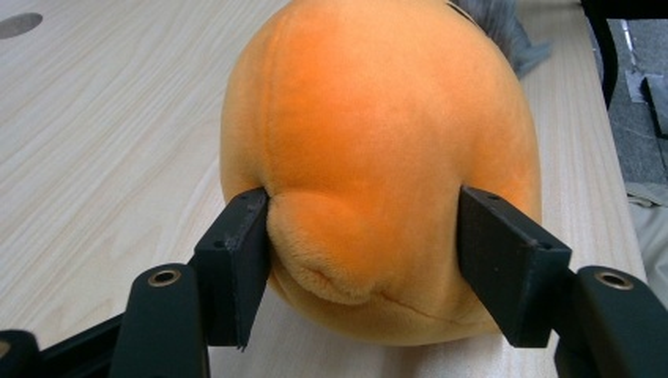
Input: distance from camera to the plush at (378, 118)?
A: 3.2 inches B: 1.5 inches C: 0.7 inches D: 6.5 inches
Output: A: 3.2 inches
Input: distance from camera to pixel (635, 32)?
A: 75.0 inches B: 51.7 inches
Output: B: 51.7 inches
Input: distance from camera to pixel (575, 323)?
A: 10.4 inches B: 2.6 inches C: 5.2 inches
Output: B: 2.6 inches
